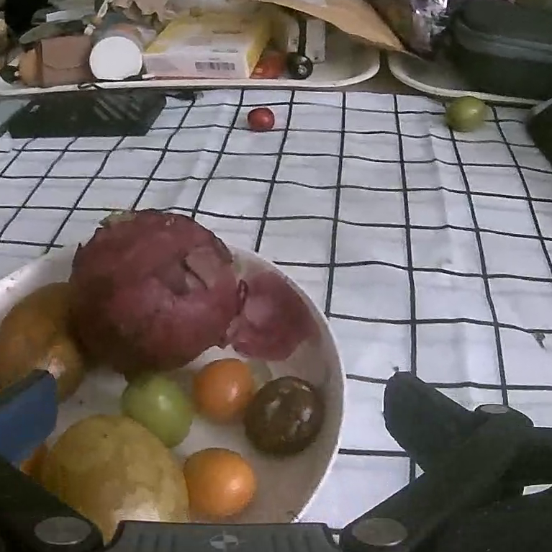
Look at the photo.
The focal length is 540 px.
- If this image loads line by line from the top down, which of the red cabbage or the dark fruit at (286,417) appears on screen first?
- the red cabbage
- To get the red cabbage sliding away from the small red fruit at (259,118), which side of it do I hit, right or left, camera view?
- right
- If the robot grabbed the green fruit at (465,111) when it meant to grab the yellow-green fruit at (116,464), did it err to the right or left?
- right
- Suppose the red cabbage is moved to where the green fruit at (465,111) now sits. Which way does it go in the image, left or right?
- right
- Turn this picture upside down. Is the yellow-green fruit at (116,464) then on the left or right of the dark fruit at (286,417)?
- right
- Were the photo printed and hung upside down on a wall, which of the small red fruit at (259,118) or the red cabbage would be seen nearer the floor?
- the small red fruit
